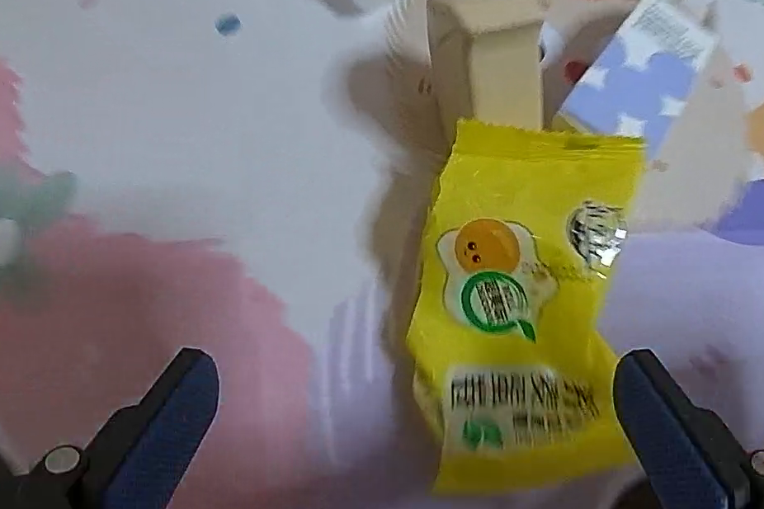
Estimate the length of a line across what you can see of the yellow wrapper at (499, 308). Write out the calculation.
Real span ≈ 5.2 cm
Edges: (416, 305), (598, 312)
Span in the image = √((598 - 416)² + (312 - 305)²) = 182 px
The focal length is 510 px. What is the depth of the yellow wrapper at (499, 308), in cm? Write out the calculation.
Distance from the camera = focal length · real span / span in the image = 510 · 5.2 / 182 = 14.6 cm
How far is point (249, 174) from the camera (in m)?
0.17
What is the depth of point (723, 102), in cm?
20.2
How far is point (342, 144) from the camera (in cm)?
18.2
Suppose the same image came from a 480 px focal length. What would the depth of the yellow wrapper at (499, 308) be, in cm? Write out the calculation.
Distance from the camera = focal length · real span / span in the image = 480 · 5.2 / 182 = 13.7 cm
